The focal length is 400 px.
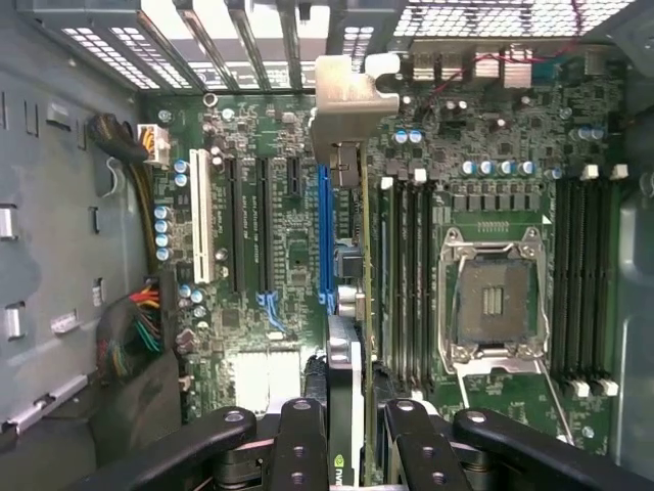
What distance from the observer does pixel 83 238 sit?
20.2 centimetres

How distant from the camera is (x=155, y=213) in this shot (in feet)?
0.855

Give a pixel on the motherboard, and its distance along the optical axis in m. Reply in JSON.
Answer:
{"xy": [275, 306], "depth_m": 0.276}

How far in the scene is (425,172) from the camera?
271 millimetres

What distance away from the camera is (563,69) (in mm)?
266

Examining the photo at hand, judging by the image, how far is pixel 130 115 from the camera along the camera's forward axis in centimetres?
25.3

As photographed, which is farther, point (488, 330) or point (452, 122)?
point (488, 330)

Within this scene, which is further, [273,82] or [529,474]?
[273,82]

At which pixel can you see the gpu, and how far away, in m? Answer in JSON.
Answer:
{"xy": [345, 357], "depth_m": 0.134}

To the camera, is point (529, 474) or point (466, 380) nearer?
point (529, 474)

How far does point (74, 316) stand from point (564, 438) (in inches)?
12.95

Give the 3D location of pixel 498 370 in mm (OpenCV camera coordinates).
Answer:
(119, 83, 277)

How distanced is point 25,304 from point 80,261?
42mm

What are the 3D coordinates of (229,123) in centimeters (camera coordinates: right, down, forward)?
(-6.4, -8.4, 26.7)

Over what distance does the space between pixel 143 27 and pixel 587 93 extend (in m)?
0.277

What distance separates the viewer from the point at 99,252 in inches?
8.52

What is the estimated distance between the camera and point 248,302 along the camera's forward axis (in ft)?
0.905

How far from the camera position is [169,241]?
26.9cm

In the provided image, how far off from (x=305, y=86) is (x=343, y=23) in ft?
0.299
